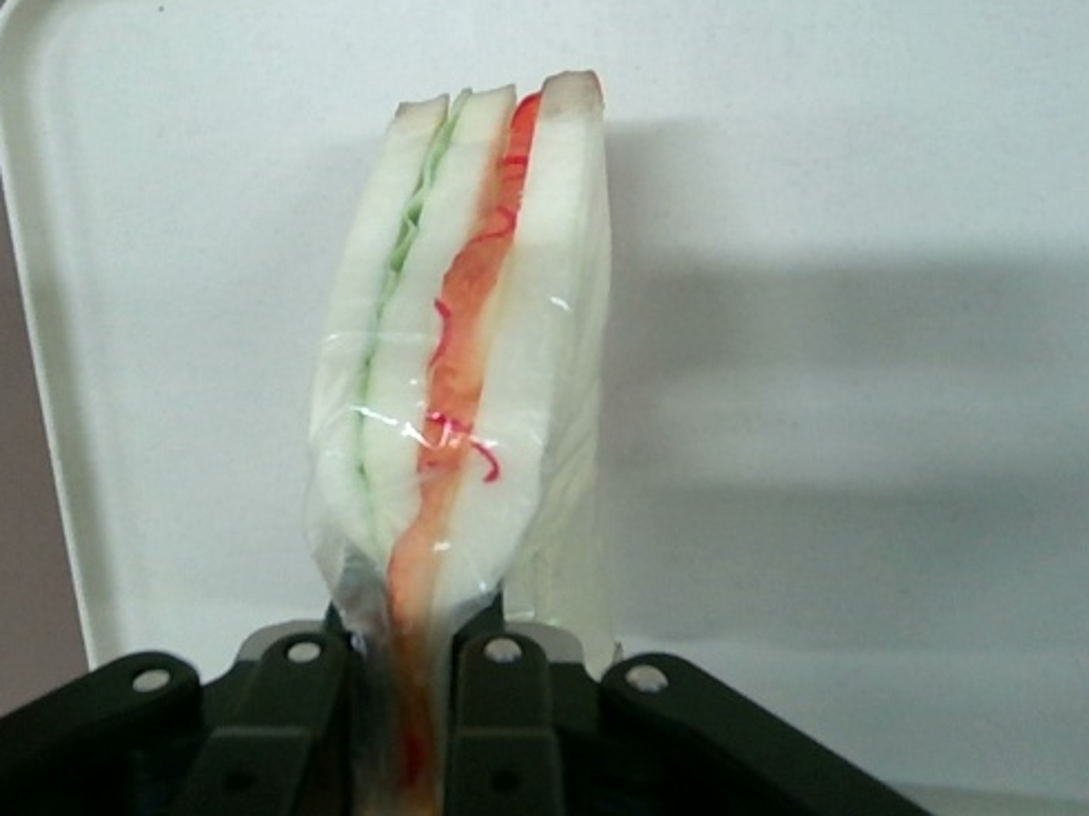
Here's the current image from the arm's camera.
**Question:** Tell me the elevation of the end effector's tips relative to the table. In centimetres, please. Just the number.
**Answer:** 9.3

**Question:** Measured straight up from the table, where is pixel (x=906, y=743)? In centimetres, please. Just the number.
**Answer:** 0.0

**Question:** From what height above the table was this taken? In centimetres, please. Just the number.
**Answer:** 23.6

